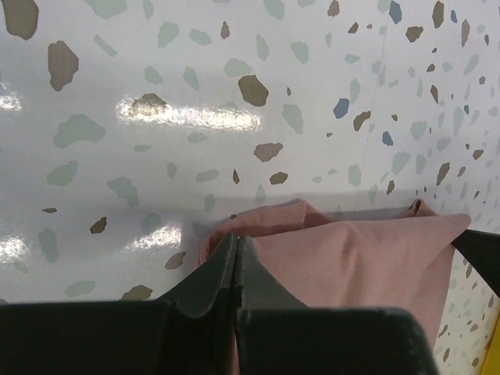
**Which direction and how far sideways to align the fingertips with the pink cloth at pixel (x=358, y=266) in cm? A rough figure will do.**
right: 8

